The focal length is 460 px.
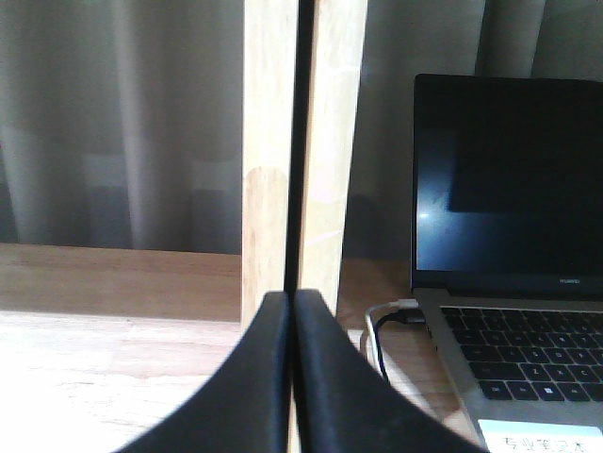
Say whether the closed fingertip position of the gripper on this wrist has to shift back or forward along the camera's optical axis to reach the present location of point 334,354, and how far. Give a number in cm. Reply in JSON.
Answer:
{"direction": "back", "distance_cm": 3.4}

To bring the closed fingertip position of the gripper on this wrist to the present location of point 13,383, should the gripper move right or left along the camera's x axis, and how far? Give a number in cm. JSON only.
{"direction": "left", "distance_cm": 20.2}

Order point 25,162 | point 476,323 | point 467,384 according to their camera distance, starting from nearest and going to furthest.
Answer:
point 467,384
point 476,323
point 25,162

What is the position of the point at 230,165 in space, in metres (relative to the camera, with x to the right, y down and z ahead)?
(-0.075, -0.055, 0.576)

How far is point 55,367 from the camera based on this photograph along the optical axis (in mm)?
359

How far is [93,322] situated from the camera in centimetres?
41.2

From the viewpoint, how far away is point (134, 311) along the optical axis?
43.2cm

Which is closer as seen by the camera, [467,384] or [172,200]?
[467,384]

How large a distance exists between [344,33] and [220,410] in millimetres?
139

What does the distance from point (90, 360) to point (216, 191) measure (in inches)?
10.44

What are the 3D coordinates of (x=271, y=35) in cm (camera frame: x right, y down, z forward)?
(-0.7, -6.2, 16.7)

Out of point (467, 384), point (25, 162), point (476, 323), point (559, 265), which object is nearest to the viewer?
point (467, 384)

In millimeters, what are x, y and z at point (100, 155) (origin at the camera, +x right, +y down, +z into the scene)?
(-229, -67, 566)

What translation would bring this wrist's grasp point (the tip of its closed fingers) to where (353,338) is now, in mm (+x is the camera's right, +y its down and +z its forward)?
(54, 80, 283)

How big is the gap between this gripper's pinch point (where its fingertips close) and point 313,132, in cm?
8.3

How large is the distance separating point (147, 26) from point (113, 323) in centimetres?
32.2

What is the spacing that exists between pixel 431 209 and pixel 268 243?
313mm

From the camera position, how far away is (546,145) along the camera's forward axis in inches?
18.09

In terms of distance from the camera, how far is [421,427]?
64 millimetres

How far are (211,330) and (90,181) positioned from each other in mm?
278

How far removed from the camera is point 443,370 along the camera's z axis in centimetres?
37.0

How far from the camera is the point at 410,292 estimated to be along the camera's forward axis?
47.9cm

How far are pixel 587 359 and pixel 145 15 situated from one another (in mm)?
540

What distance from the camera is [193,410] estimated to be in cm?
6.8

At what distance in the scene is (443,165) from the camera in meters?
0.46

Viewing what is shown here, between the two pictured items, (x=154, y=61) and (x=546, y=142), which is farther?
(x=154, y=61)

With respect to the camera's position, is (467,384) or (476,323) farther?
(476,323)
